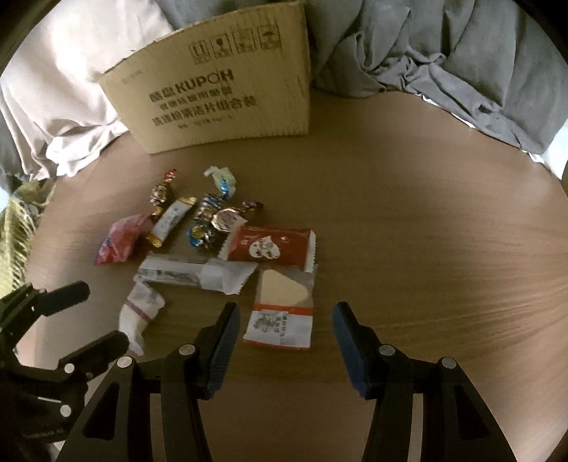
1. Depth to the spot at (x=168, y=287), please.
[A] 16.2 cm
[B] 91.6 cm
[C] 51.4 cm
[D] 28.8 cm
[A] 16.2 cm
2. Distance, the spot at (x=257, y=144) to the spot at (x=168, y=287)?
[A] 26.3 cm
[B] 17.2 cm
[B] 17.2 cm
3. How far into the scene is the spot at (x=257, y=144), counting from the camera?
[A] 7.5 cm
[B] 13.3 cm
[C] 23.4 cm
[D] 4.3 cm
[C] 23.4 cm
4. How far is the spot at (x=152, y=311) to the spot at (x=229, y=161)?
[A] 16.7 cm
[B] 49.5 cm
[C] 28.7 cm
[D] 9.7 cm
[A] 16.7 cm
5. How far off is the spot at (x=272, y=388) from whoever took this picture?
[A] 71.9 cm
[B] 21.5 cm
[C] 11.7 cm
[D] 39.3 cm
[C] 11.7 cm
